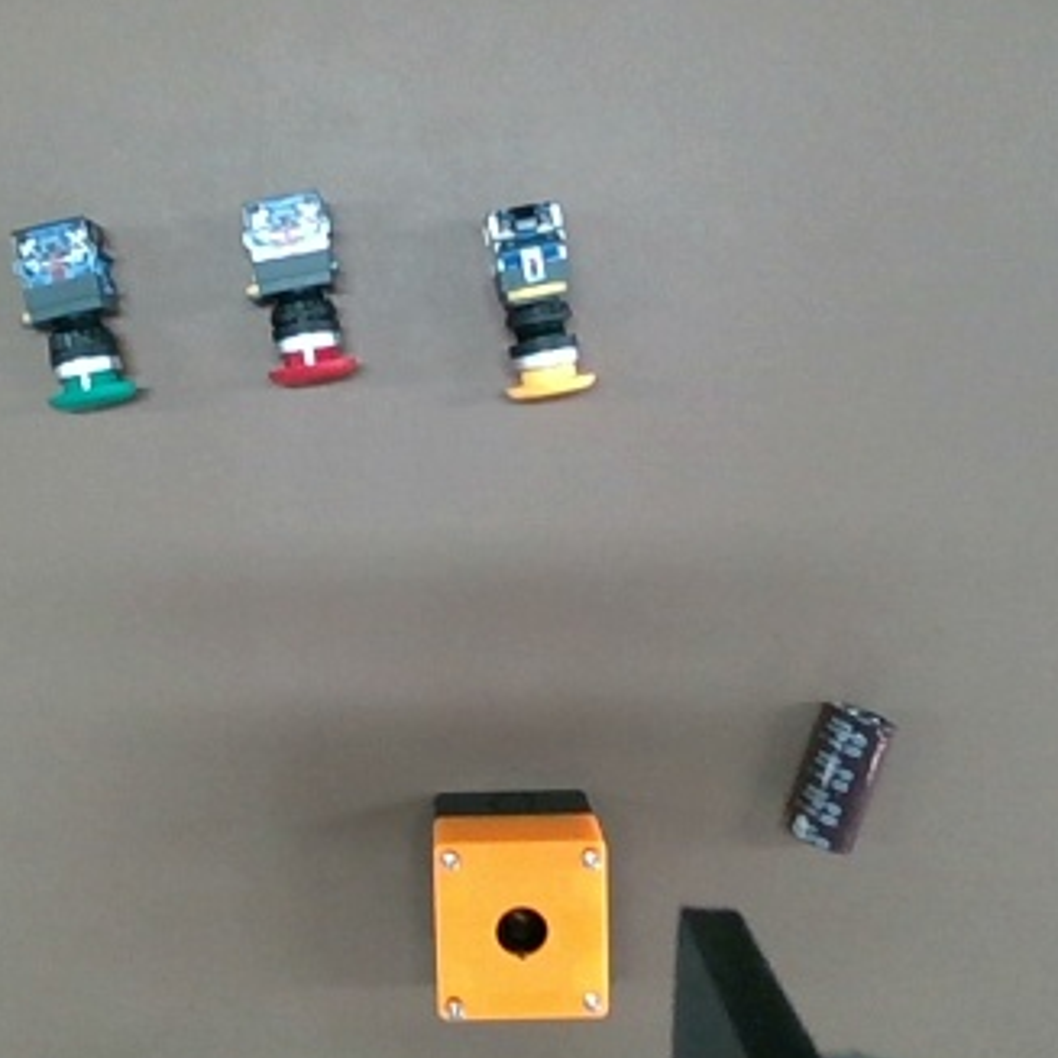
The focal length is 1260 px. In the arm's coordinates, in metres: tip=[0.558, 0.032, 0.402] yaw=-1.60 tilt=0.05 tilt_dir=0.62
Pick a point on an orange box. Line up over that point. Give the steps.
Orange box: at (519, 859)
Where the gripper would land: (400, 549)
Error right in the picture ≈ 0.050 m
Error up in the picture ≈ -0.123 m
Picture right, in the arm's axes = (cos(yaw), sin(yaw)) = (cos(-1.60), sin(-1.60)) = (-0.029, -1.000)
Picture up, in the arm's axes = (-sin(yaw), cos(yaw)) = (1.000, -0.029)
Move = error right × picture right + error up × picture up = 0.050 × (-0.029, -1.000) + (-0.123) × (1.000, -0.029) = (-0.124, -0.046) m
Target = tip + move = (0.558, 0.032) + (-0.124, -0.046) = (0.434, -0.014) m
Distance to move = √((-0.124)² + (-0.046)²) = 0.132 m
Lined up before the move (within 0.02 m)? 0.132 ≥ 0.02, so no
